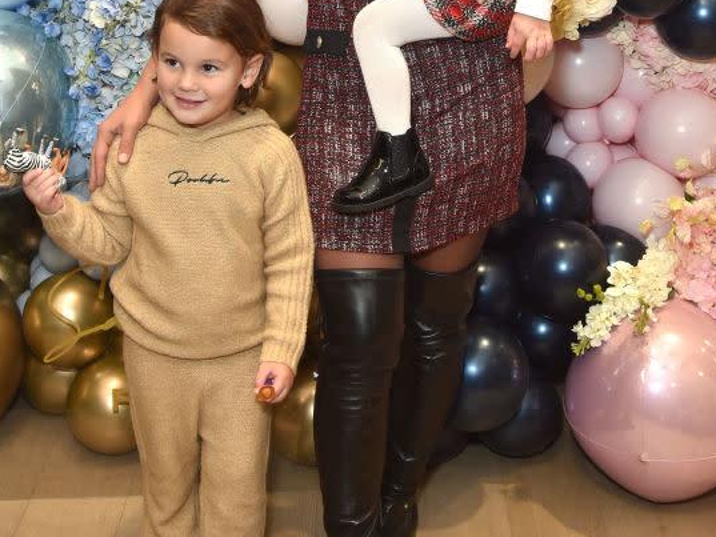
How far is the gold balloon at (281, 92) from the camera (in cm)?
259.0
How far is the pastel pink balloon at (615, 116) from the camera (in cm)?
286.9
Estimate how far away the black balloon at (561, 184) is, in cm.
273.8
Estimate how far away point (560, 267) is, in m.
2.58
